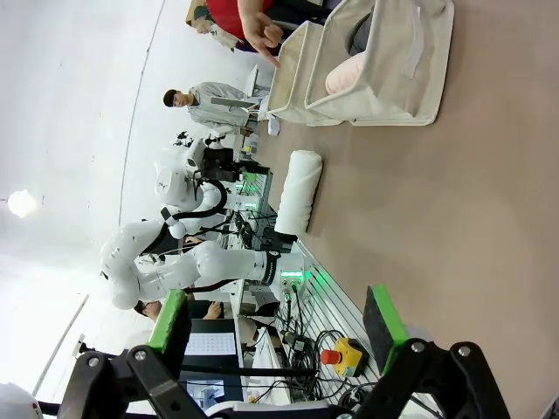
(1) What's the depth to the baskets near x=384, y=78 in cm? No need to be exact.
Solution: About 37 cm.
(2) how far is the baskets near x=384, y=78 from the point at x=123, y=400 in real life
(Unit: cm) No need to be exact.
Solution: About 42 cm.
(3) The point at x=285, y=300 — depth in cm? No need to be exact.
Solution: About 114 cm.
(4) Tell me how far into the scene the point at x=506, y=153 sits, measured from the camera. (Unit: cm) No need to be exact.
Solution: About 28 cm.
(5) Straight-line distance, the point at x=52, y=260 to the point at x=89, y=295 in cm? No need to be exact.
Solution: About 119 cm.
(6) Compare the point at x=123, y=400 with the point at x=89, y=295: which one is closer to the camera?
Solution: The point at x=123, y=400.
